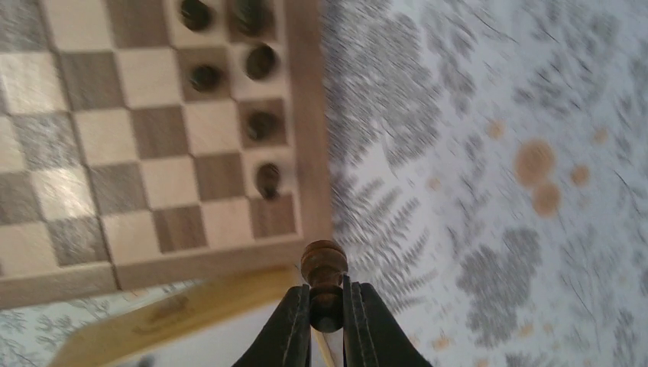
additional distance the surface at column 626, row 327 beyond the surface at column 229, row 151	6 in.
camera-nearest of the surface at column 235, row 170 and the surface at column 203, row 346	The surface at column 235, row 170.
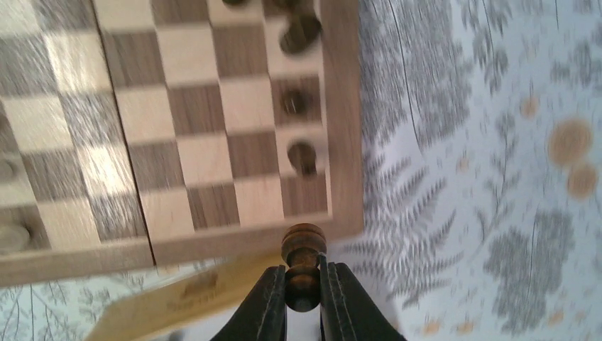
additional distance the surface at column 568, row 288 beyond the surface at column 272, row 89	4 in.
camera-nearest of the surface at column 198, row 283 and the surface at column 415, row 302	The surface at column 198, row 283.
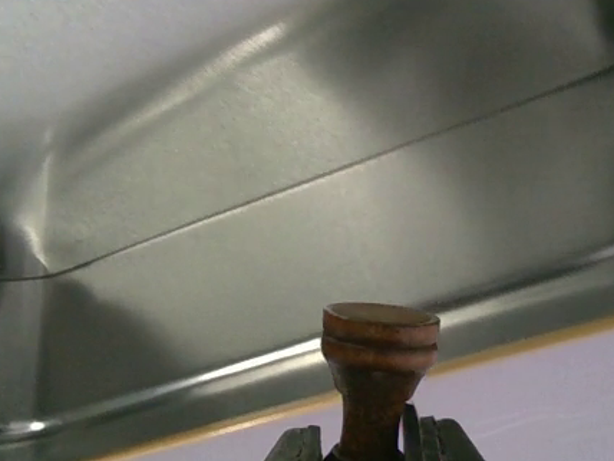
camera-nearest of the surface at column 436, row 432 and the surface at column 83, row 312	The surface at column 436, row 432.
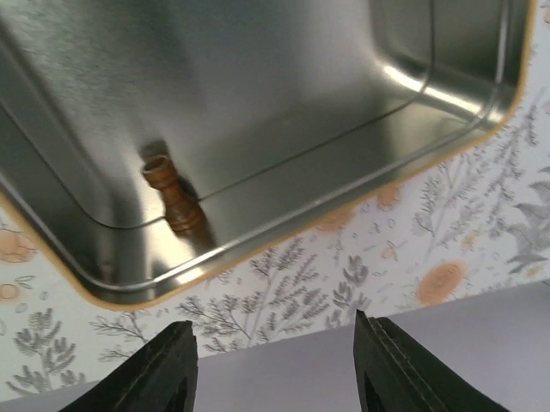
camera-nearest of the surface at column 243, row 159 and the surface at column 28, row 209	The surface at column 28, row 209.
